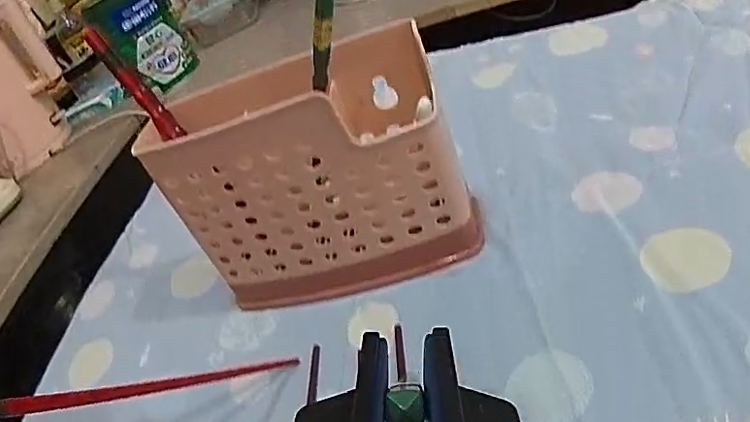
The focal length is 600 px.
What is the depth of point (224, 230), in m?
0.38
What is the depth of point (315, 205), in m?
0.36
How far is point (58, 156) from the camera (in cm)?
77.8
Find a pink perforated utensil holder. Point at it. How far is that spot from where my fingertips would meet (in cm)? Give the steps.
Where the fingertips would meet: at (412, 368), depth ≈ 12.9 cm
Pink perforated utensil holder: at (307, 192), depth ≈ 35.4 cm
Ahead = object depth - fingertip depth = 35.4 - 12.9 = 22.5 cm
Right of the fingertips ≈ -6.0 cm
Down from the fingertips ≈ -4.3 cm
Total distance = √(ahead² + right² + down²) = √(22.5² + (-6.0)² + (-4.3)²) = 23.7 cm
